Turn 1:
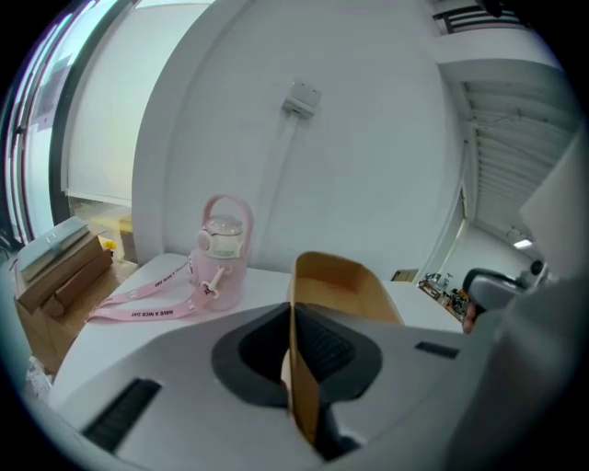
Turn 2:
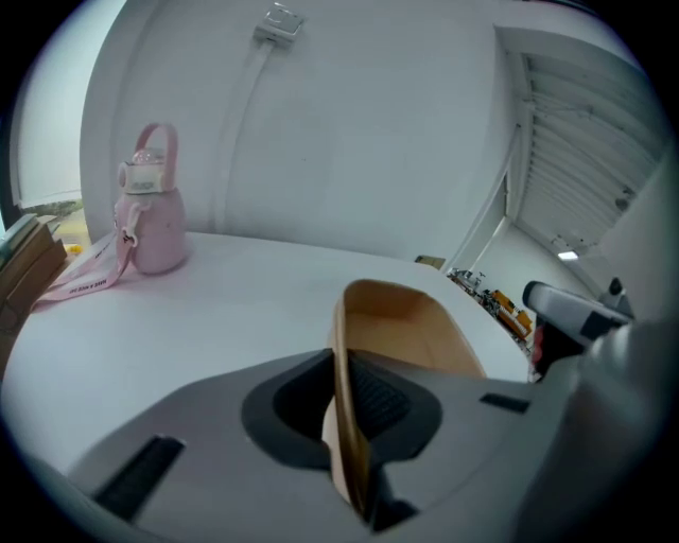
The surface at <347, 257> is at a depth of 45.2 centimetres.
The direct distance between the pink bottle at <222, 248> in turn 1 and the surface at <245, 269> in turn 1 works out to 7.8 centimetres.
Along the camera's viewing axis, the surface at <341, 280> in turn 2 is 33.9 centimetres out.
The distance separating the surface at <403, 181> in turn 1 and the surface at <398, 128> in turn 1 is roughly 25.4 centimetres.
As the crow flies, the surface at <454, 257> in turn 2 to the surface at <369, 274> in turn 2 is 165.8 centimetres.
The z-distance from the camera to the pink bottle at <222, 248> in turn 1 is 18.7 centimetres.
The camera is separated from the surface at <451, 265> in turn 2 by 165.1 centimetres.
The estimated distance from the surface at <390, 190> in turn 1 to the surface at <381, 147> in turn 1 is 20.3 centimetres.
